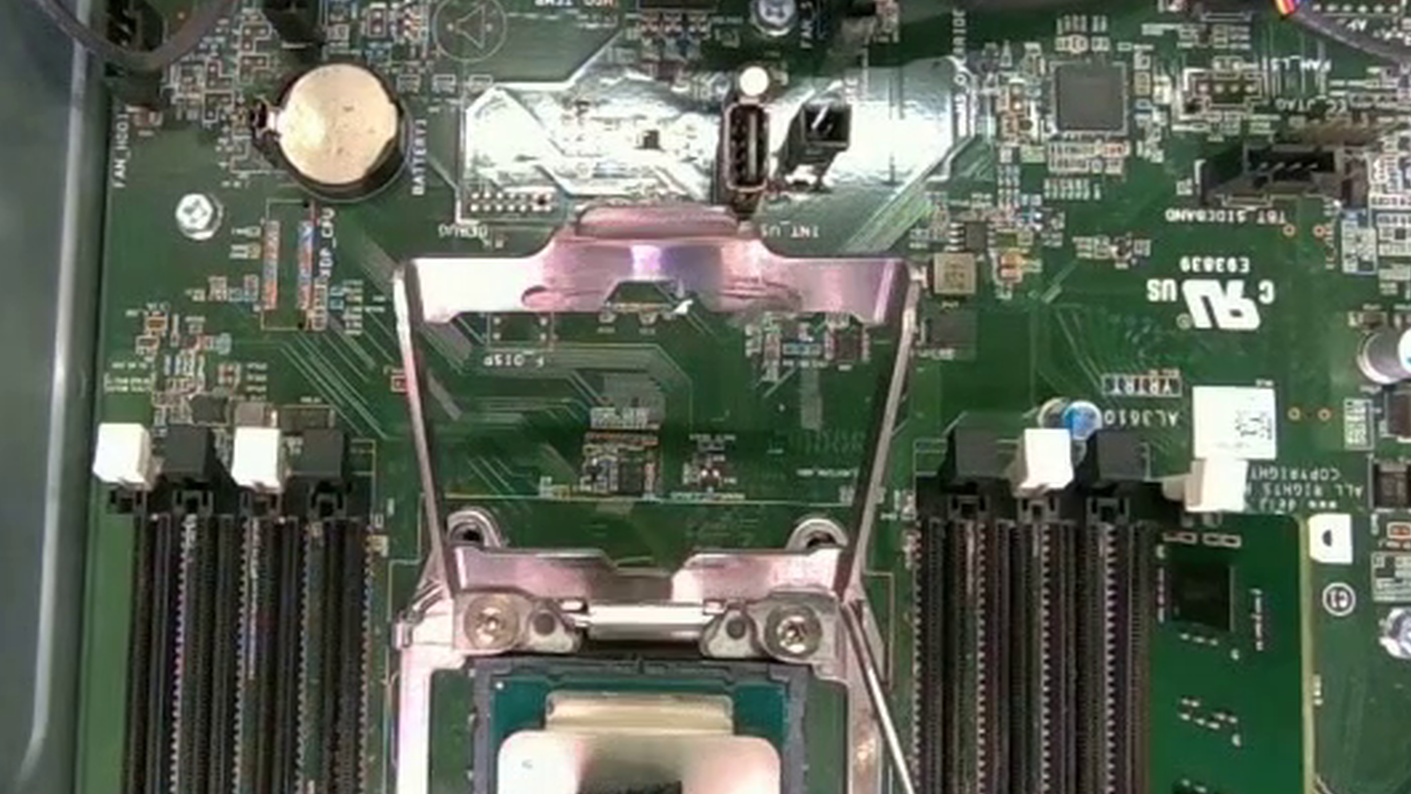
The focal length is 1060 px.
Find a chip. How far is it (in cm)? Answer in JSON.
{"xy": [1087, 89], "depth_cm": 17.2}
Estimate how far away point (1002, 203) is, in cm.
17.1
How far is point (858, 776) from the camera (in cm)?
16.3
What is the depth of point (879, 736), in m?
0.164
